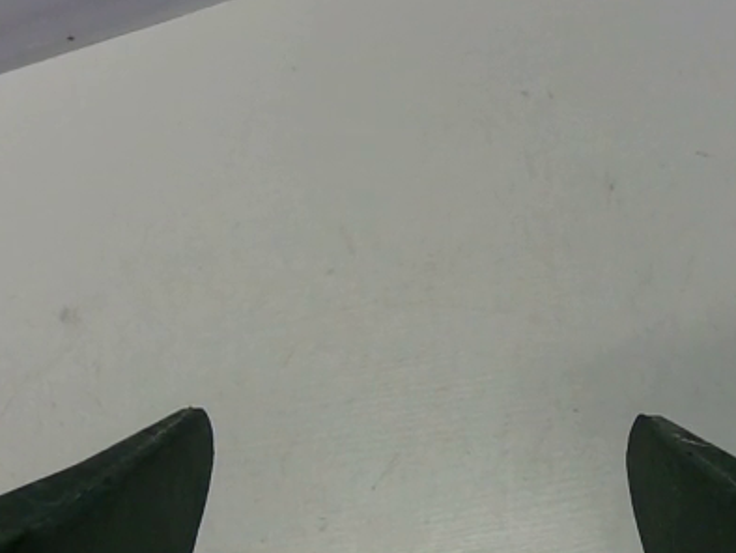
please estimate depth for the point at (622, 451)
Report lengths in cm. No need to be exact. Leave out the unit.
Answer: 36
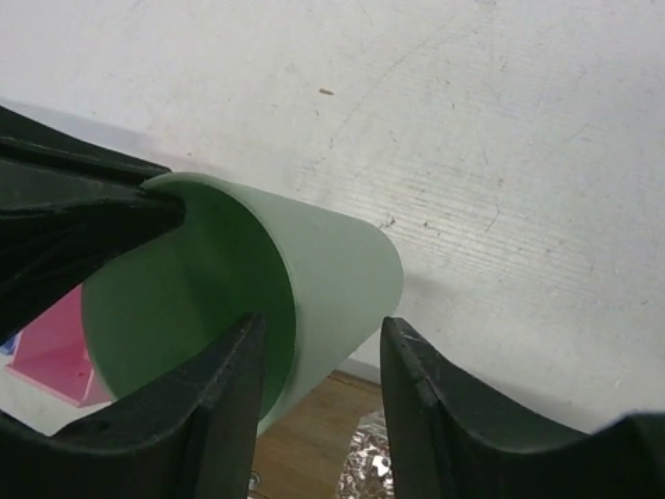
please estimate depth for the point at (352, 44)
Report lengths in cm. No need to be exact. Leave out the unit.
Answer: 42
